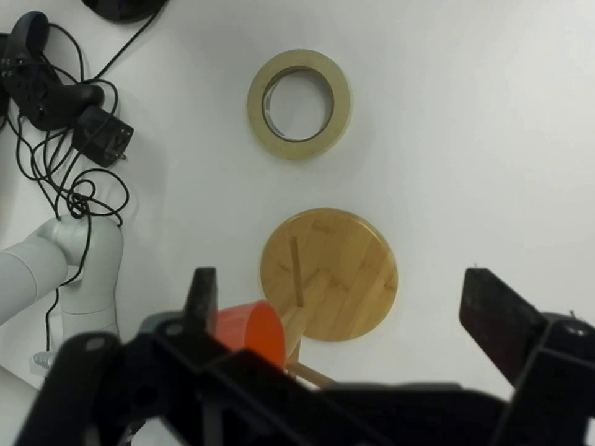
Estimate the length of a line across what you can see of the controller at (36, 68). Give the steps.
True size ≈ 13.9 cm
Edges: (10, 34), (75, 119)
Size in pixels = √((75 − 10)² + (119 − 34)²) = 107 px
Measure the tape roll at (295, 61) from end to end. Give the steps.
True size ≈ 11.5 cm
Edges: (285, 51), (312, 156)
Size in pixels = √((312 − 285)² + (156 − 51)²) = 108 px
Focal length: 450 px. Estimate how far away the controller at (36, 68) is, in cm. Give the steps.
Depth = focal length × true size / size in pixels = 450 × 13.9 / 107 = 58.5 cm
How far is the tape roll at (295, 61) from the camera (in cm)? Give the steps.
Depth = focal length × true size / size in pixels = 450 × 11.5 / 108 = 47.9 cm
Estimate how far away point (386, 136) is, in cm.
48.7
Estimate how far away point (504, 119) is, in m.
0.448
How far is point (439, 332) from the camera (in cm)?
50.5
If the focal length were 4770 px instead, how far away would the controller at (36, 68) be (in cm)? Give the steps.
Depth = focal length × true size / size in pixels = 4770 × 13.9 / 107 = 619.7 cm
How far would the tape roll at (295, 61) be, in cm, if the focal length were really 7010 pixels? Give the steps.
Depth = focal length × true size / size in pixels = 7010 × 11.5 / 108 = 746.4 cm
